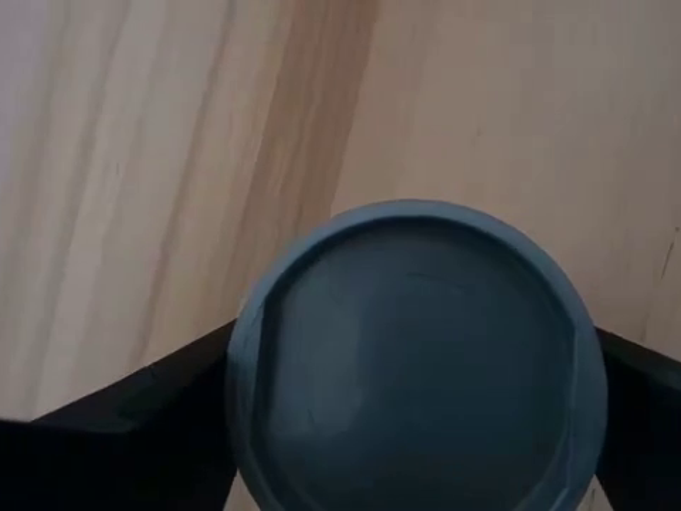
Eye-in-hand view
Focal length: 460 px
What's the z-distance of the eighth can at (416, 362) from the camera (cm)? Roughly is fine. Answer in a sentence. The camera is separated from the eighth can at (416, 362) by 8 centimetres.
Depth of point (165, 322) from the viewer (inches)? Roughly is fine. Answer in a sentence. The distance from the camera to point (165, 322) is 6 inches.
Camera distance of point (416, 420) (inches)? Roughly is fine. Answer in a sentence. Relative to the camera, point (416, 420) sits at a depth of 3 inches.
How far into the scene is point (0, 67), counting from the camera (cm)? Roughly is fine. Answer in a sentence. From the lens, point (0, 67) is about 18 centimetres away.
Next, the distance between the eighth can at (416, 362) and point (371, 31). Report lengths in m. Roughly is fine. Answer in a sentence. In the real scene, the eighth can at (416, 362) and point (371, 31) are separated by 0.11 metres, point to point.
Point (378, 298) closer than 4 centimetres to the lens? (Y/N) N
